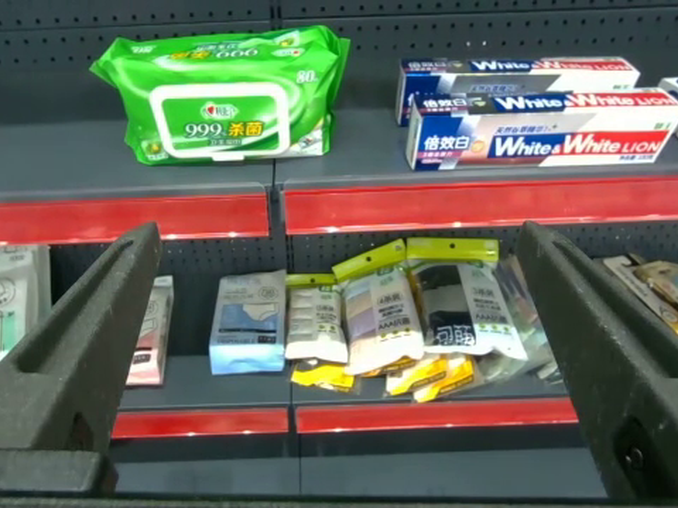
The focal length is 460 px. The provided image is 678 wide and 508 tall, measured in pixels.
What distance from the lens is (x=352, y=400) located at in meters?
0.73

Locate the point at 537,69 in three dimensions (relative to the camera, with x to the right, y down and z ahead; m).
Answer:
(0.193, -0.181, 0.476)

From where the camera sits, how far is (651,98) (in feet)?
1.44

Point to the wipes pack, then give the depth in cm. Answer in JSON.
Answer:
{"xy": [221, 96], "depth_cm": 38.0}

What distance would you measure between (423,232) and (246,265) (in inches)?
13.20

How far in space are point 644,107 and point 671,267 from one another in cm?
68.5

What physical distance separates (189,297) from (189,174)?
0.47 metres

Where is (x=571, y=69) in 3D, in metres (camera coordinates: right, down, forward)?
(0.226, -0.181, 0.478)

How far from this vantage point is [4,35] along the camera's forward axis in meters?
0.57

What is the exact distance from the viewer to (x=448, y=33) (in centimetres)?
63.9

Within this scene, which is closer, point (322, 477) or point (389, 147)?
point (389, 147)

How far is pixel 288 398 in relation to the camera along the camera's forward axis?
0.73 metres

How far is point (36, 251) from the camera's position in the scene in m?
0.76

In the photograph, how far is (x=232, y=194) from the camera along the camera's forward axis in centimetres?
41.5

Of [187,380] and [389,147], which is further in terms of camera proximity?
[187,380]

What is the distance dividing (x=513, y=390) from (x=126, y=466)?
803mm

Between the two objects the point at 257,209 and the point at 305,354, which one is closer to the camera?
the point at 257,209

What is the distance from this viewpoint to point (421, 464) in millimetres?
998
